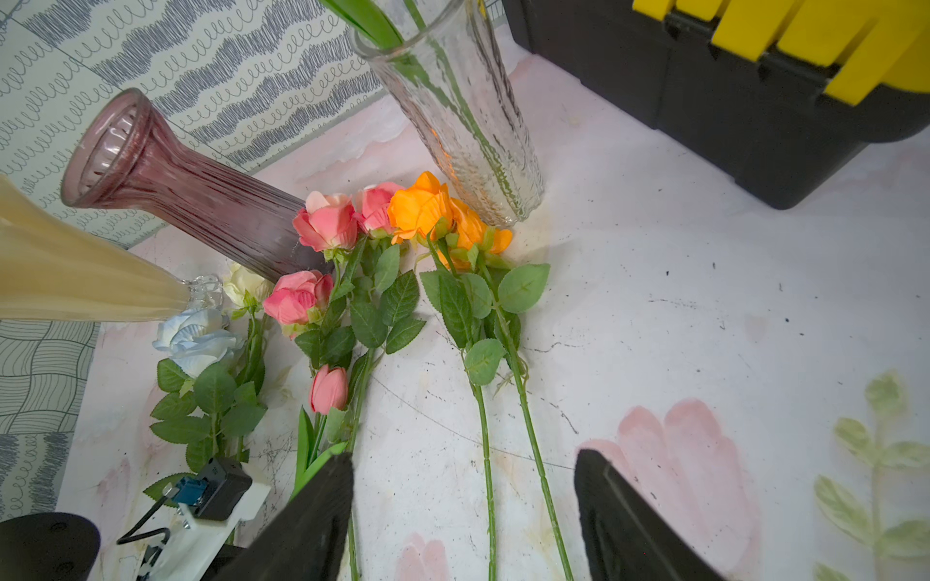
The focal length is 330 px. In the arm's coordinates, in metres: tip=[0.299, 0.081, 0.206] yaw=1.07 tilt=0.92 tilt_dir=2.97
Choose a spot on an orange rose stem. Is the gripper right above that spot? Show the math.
Orange rose stem: at (505, 328)
Where the gripper would land: (557, 442)
Offset right in the picture ~ -0.027 m
Offset up in the picture ~ 0.080 m
Picture right, in the arm's axes = (cos(yaw), sin(yaw)) = (cos(1.07), sin(1.07)) = (0.480, 0.877)
Picture up, in the arm's axes = (-sin(yaw), cos(yaw)) = (-0.877, 0.480)
Move = offset right * picture right + offset up * picture up = -0.027 * (0.480, 0.877) + 0.080 * (-0.877, 0.480) = (-0.083, 0.015) m
New position = tip + move = (0.299, 0.081) + (-0.083, 0.015) = (0.216, 0.096) m
Length of the move = sqrt((-0.083)**2 + 0.015**2) = 0.084 m
Lined up (within 0.02 m)? 0.084 >= 0.02, so no
